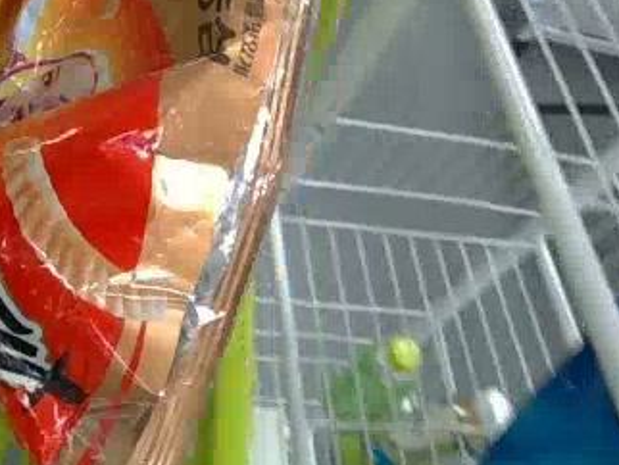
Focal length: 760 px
distance from camera to the spot at x=598, y=344 - 267 mm
further back: the spot at x=427, y=98 or the spot at x=571, y=244 - The spot at x=427, y=98
the spot at x=452, y=93 camera depth - 1947 mm
additional distance the spot at x=408, y=110 beyond the spot at x=525, y=125 - 1542 mm
distance from the spot at x=427, y=98 to the spot at x=452, y=93 - 81 mm
